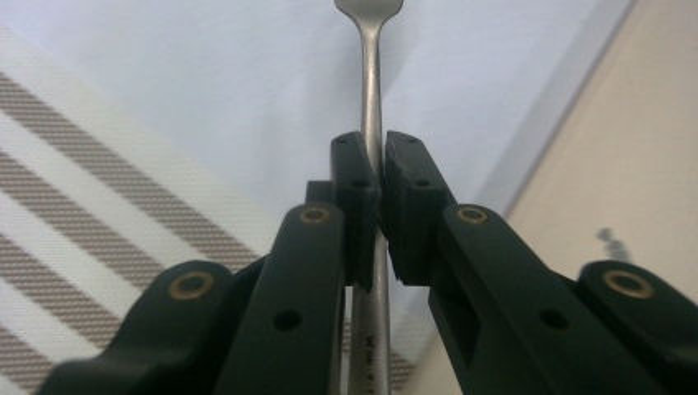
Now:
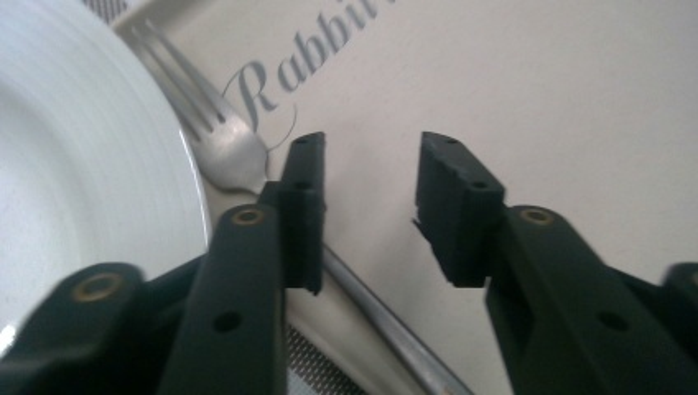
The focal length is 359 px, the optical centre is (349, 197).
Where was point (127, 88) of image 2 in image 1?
out of view
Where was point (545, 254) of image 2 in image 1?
on the gripper
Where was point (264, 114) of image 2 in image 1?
out of view
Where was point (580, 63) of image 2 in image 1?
out of view
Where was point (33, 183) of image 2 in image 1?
out of view
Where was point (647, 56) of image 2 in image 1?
out of view
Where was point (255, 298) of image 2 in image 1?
on the gripper
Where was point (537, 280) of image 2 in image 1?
on the gripper
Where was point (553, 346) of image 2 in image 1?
on the gripper
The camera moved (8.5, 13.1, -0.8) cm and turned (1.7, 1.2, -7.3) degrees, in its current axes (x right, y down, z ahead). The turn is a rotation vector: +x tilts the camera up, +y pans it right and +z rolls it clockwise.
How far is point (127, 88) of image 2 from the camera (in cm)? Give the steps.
In image 1: out of view, so can't triangulate
Depth ~ 9.8 cm
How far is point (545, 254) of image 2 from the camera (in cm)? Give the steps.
In image 1: it moves with the camera, so can't triangulate
Depth ~ 6.6 cm
